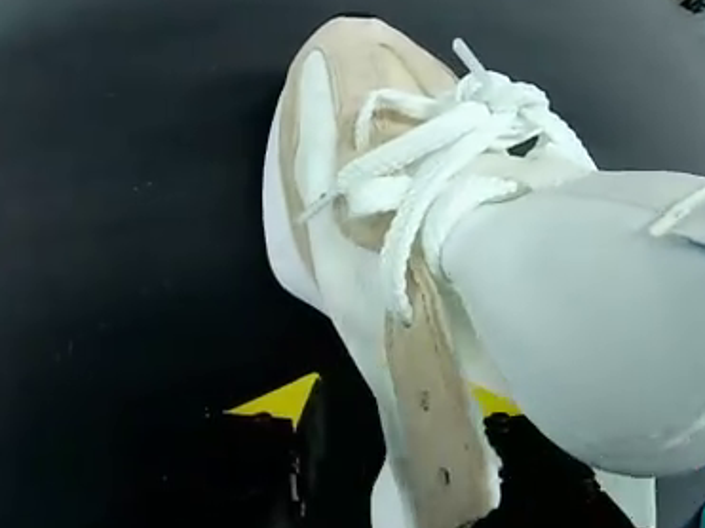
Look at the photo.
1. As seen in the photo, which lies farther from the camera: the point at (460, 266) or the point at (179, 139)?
The point at (179, 139)
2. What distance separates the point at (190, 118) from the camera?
19 cm
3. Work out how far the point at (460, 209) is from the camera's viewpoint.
8 cm
